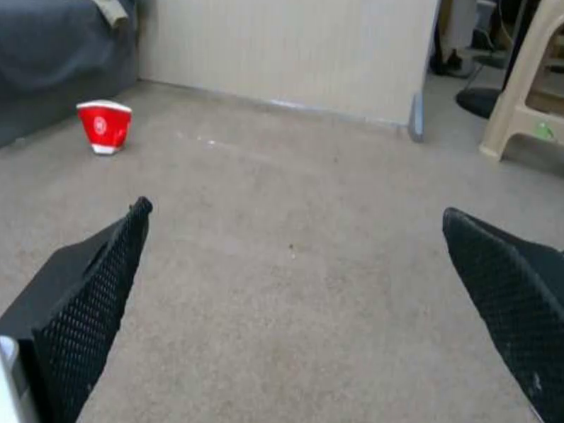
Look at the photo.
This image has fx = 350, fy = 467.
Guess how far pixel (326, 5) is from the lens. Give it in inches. Around 50.5 inches.
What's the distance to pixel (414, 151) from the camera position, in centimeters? That's 118.6 centimeters.
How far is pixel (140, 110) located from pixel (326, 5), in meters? Close to 0.734 meters.
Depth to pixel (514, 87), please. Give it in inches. The depth is 44.6 inches.
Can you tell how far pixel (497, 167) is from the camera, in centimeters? I'd say 115.9 centimeters.
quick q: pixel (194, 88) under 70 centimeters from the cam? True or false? false
